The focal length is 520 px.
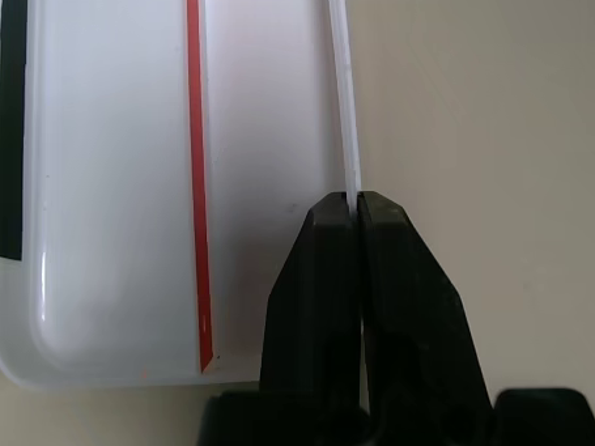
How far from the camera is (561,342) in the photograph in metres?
0.12

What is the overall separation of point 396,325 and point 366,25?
9.4 cm

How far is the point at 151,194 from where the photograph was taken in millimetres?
126

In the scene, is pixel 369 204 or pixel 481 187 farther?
pixel 481 187

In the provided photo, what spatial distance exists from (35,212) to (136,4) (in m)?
0.06

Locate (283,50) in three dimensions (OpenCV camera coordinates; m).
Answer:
(-0.004, -0.044, 0.129)

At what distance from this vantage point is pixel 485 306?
127 mm

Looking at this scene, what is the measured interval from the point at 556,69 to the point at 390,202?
0.07m

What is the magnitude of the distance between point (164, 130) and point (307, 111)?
1.40 inches

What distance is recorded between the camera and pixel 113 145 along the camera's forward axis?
12.8 centimetres

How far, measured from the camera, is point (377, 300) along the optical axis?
7.9 centimetres

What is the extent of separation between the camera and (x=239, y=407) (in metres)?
0.07

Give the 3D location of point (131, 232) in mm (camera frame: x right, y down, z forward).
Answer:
(-40, 2, 125)

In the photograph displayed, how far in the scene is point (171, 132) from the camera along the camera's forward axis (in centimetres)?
12.7

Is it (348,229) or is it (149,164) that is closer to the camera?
(348,229)

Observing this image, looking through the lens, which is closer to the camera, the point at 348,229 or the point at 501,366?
the point at 348,229

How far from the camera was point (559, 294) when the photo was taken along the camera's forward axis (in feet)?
0.41

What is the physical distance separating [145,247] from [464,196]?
0.08 m

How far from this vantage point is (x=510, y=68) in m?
0.13

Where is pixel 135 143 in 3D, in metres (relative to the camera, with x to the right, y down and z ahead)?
(-0.040, -0.020, 0.127)

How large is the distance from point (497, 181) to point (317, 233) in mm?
61
